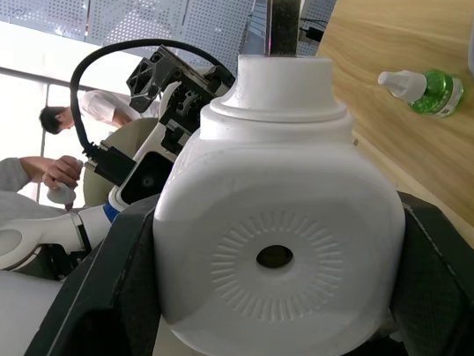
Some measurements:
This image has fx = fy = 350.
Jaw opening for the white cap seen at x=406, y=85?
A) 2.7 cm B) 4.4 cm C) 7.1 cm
A) 2.7 cm
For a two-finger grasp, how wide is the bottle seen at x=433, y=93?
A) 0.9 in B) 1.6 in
B) 1.6 in
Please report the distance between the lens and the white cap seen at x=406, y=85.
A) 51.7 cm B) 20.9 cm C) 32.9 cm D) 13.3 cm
C) 32.9 cm
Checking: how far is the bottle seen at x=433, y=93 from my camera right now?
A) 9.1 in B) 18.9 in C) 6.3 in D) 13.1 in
D) 13.1 in
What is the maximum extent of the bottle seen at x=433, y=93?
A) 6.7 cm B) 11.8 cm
A) 6.7 cm
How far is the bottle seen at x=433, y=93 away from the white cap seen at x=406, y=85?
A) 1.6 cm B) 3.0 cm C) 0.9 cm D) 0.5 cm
B) 3.0 cm
